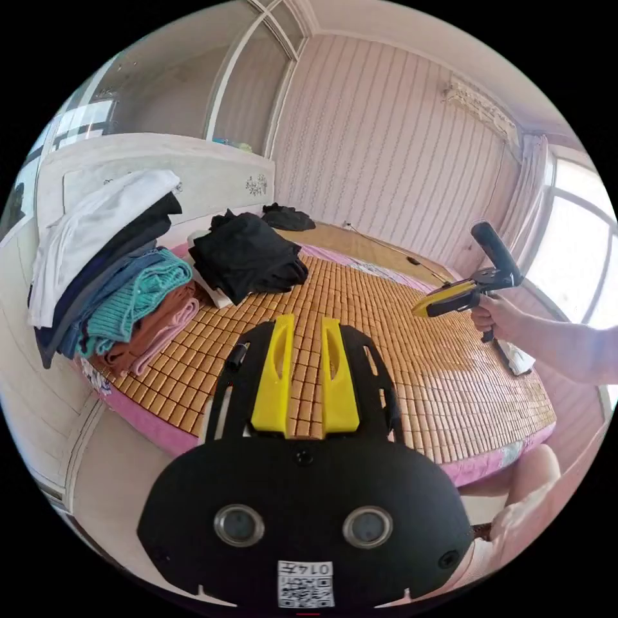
the spot at pixel (439, 282)-the spot at pixel (412, 262) closer to camera: the spot at pixel (439, 282)
the spot at pixel (359, 376)-the spot at pixel (189, 420) closer to camera: the spot at pixel (359, 376)
the spot at pixel (409, 271)-the spot at pixel (263, 190) closer to camera: the spot at pixel (409, 271)
viewer distance to the spot at pixel (200, 383): 0.308 meters
point-to-point distance the spot at pixel (409, 271)–the spot at pixel (359, 376): 1.337 meters
the spot at pixel (439, 282) distance from the spot at pixel (412, 262): 0.295 meters
